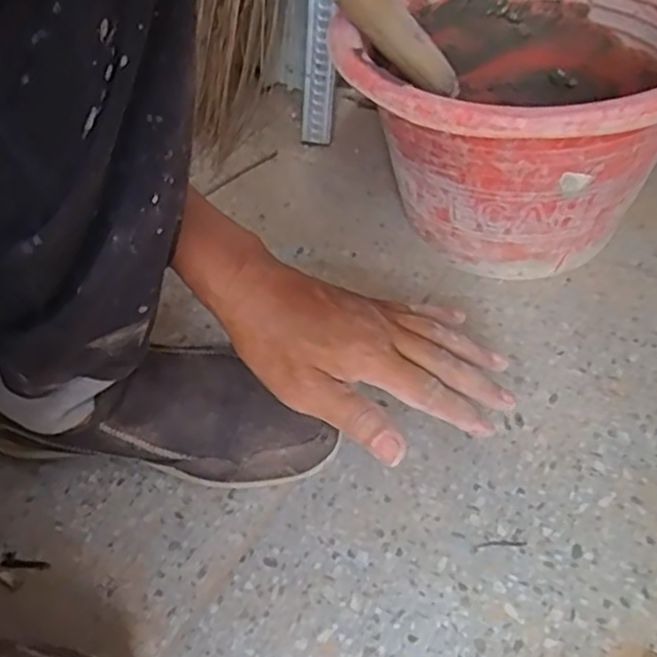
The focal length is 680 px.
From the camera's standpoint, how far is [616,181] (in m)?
0.483

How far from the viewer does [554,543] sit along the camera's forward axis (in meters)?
0.431

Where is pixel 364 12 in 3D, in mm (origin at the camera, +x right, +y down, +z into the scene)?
(25, -223, 481)

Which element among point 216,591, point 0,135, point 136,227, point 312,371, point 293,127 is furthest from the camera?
point 293,127

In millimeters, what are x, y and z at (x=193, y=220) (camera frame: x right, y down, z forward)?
(-80, -64, 396)

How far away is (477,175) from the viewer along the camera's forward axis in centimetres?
47.7

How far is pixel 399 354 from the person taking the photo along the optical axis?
402 millimetres

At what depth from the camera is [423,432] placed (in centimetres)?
48.5

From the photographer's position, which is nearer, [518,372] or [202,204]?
[202,204]

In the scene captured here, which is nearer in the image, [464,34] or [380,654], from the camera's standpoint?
[380,654]

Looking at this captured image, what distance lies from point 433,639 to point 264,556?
0.115m

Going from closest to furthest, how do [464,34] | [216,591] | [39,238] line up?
[39,238] < [216,591] < [464,34]

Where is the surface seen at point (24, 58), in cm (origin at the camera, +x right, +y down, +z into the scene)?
(-9.4, -8.3, 20.6)

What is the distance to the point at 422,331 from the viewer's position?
42.2 centimetres

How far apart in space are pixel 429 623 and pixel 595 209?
0.311 metres

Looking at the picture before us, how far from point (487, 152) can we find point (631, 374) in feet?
0.652

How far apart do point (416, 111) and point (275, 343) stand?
0.171 m

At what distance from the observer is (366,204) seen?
64.6 centimetres

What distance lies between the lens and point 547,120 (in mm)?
401

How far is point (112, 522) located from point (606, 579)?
0.319m

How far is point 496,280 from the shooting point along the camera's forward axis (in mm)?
576

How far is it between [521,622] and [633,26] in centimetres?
47.2

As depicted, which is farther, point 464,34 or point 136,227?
point 464,34
